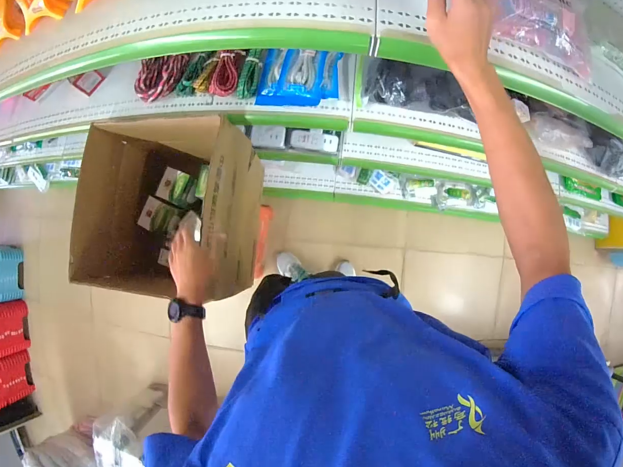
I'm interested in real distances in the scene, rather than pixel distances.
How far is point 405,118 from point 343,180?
0.784 metres

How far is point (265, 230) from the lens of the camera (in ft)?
5.367

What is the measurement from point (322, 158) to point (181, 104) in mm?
507

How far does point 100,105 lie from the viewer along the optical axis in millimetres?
724

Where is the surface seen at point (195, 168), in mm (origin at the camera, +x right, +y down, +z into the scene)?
(-397, -221, 999)

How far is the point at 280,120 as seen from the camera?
27.44 inches

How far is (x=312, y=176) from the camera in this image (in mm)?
1473

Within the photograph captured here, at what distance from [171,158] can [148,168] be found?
8.8 centimetres

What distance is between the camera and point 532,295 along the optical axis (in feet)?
0.849

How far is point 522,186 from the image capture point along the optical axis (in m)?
0.298

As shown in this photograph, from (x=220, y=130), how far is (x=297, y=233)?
109.0 centimetres

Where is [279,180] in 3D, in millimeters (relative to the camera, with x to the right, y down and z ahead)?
(-157, -255, 1482)

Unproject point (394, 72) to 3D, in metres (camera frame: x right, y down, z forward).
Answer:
(0.179, -0.359, 0.607)

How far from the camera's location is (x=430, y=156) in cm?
103.1

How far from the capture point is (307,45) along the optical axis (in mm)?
479

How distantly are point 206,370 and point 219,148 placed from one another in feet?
1.492

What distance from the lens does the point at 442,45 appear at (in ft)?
0.920
